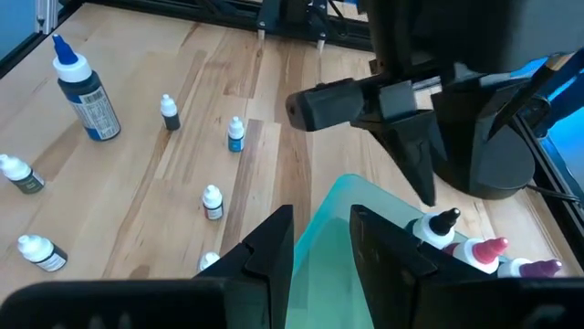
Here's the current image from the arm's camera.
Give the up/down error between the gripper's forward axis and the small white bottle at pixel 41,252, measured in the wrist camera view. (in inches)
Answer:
down 3.6
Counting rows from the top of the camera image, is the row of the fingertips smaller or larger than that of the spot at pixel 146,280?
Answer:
smaller
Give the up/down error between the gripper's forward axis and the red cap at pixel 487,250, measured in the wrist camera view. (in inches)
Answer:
down 3.0
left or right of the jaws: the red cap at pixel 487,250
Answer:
right
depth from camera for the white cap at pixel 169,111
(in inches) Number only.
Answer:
13.7
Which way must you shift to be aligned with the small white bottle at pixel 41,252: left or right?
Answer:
left
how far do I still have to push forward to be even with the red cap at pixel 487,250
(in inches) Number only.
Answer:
3.2
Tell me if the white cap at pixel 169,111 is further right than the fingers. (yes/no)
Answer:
no
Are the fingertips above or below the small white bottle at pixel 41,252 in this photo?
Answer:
above
